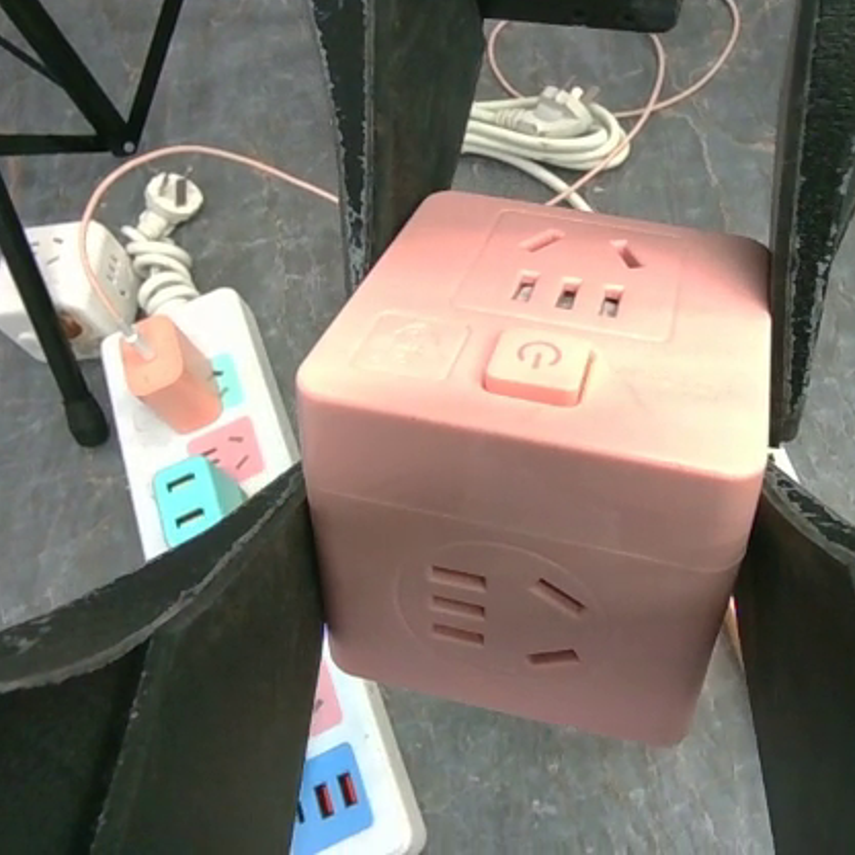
**Question:** If tape were laid horizontally from the left edge of the picture, which would it reach using less tape, the white plug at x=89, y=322 or the pink cube socket?
**Answer:** the white plug

**Question:** If a radar at the camera scanned the scene, which of the pink cube socket or the white plug would give the shorter echo delay?
**Answer:** the pink cube socket

**Question:** Would the centre of the photo get closer to the white plug if the white plug were nudged slightly leftward?
**Answer:** no

**Question:** If the lens is focused on the pink cube socket, should I tell the photographer to turn the focus farther or nearer to sharpen the white plug?
**Answer:** farther

